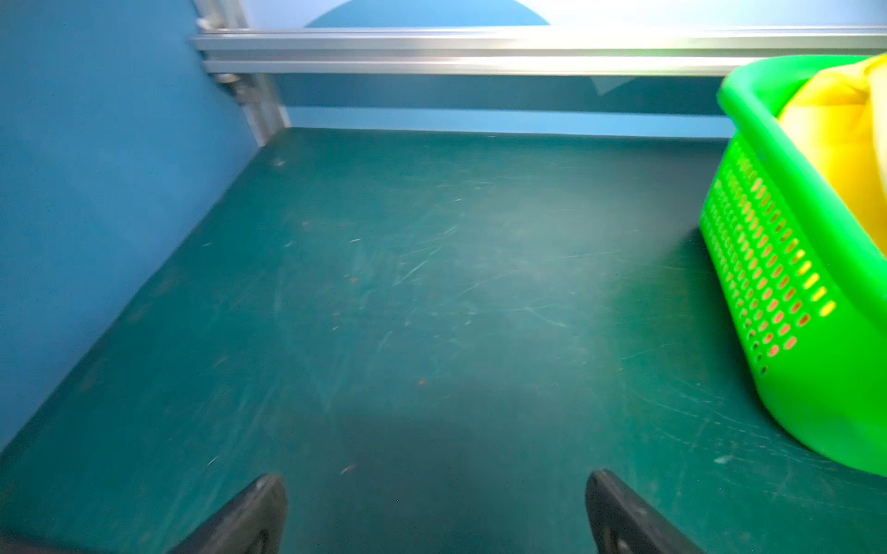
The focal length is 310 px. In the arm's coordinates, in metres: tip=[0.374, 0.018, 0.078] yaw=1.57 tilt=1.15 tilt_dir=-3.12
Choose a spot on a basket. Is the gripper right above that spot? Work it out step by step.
Basket: at (799, 262)
Where the gripper would land: (445, 498)
Error right in the image ≈ 0.176 m
Error up in the image ≈ 0.083 m
Image right, in the arm's axes = (cos(yaw), sin(yaw)) = (cos(1.57), sin(1.57)) = (0.001, 1.000)
Image up, in the arm's axes = (-sin(yaw), cos(yaw)) = (-1.000, 0.001)
Move = error right × image right + error up × image up = 0.176 × (0.001, 1.000) + 0.083 × (-1.000, 0.001) = (-0.083, 0.176) m
Goal = tip + move = (0.374, 0.018) + (-0.083, 0.176) = (0.291, 0.194) m
Length of the move = √((-0.083)² + 0.176²) = 0.195 m
Lined up (within 0.02 m)? 0.195 ≥ 0.02, so no
